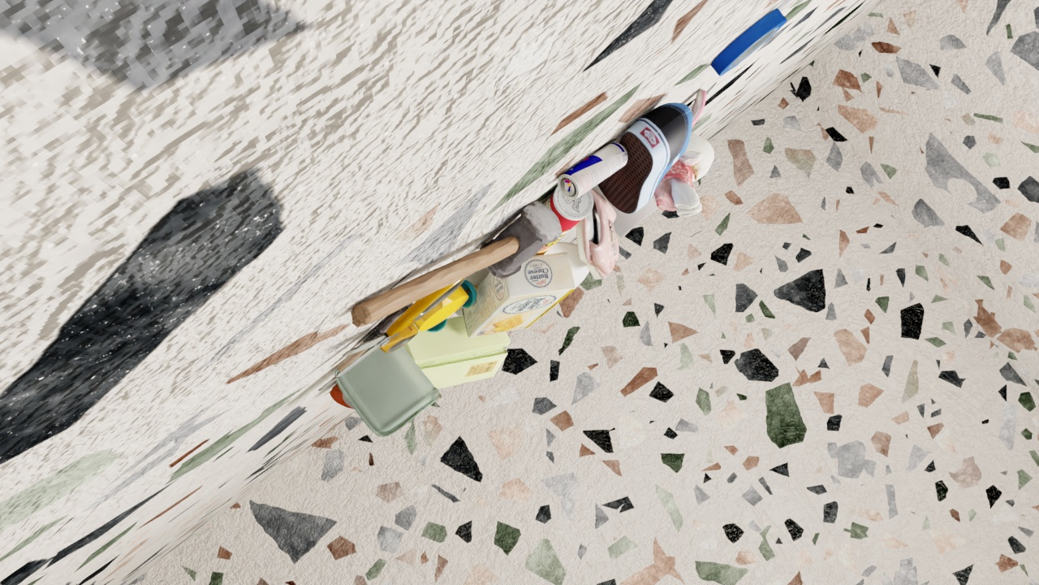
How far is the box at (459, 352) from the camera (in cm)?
118.1
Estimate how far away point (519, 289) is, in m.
1.075
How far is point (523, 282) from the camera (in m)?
1.213
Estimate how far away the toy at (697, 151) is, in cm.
105.2
